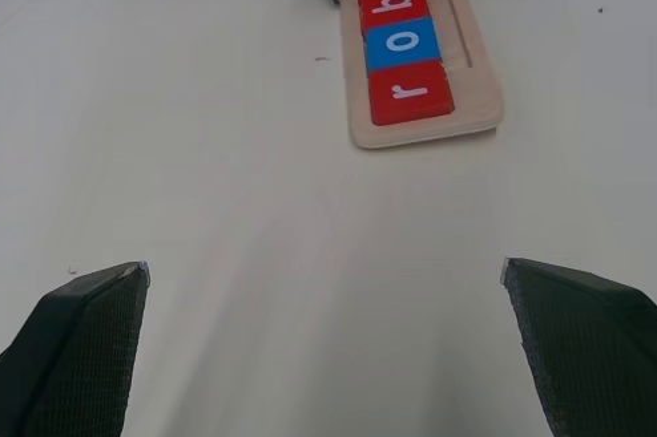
### Would the red block at (406, 93) go between two walls 2 cm apart?
no

### Depth reading at the blue tile at (408, 41)? Round it.
23 cm

### depth of the red block at (406, 93)
Round it.
21 cm

